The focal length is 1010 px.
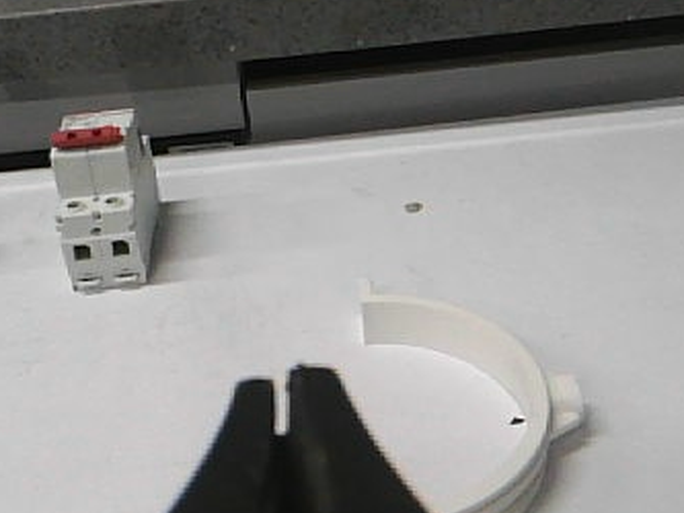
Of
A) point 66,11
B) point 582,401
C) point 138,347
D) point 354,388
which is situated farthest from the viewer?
point 66,11

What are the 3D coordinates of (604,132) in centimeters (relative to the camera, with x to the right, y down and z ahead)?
(14.5, -6.9, 56.7)

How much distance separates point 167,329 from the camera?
44.3cm

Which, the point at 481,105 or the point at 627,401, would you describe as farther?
the point at 481,105

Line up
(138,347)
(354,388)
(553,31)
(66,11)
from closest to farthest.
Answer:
(354,388), (138,347), (66,11), (553,31)

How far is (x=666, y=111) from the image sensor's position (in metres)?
0.580

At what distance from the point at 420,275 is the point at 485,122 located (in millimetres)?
160

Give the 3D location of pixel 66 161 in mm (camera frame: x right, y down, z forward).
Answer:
(-125, -43, 450)

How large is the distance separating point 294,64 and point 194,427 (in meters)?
0.265

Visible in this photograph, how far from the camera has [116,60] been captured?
1.784 ft

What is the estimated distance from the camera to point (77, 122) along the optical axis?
0.469 meters

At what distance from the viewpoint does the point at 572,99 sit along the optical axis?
59.0 centimetres

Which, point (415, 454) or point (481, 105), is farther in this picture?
point (481, 105)

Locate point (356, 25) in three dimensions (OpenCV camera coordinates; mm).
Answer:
(8, -126, 545)

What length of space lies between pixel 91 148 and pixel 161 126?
136mm

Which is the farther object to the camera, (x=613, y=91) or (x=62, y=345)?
(x=613, y=91)

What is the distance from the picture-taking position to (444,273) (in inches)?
18.22

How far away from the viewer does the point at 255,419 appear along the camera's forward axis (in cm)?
10.1

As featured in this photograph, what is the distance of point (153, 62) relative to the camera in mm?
546

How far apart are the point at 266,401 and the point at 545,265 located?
36.8 centimetres

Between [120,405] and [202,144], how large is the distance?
226mm

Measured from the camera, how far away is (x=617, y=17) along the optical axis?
0.553 m

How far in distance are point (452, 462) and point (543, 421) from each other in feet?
0.117
